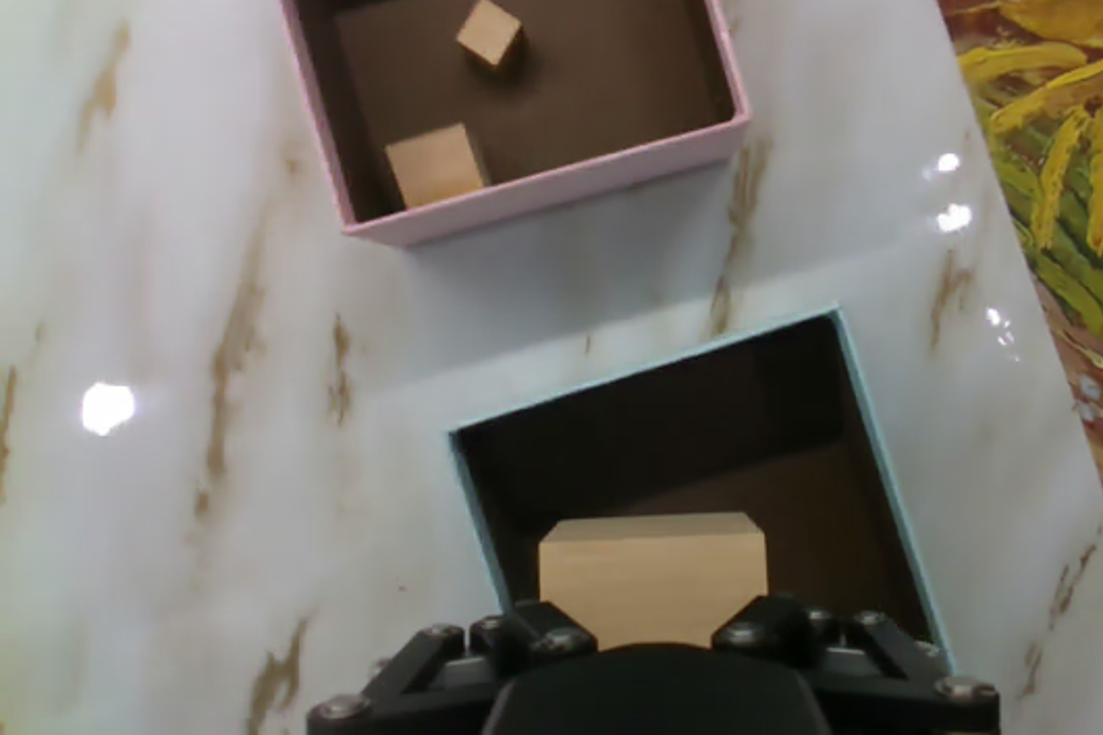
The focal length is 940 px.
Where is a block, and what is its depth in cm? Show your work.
Position in the image: (437, 160)
Opposite edges: (394, 179), (476, 154)
Size in the image = sqrt((476 - 394)^2 + (179 - 154)^2) = 86 px
Actual size: about 3.2 cm
Distance = focal length * actual size / size in the image = 940 * 3.2 / 86 = 35.0 cm
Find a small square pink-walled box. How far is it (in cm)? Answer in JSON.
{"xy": [615, 171], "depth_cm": 34.2}
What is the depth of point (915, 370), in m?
0.393
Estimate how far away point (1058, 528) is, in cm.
39.6
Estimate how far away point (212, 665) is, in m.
0.390
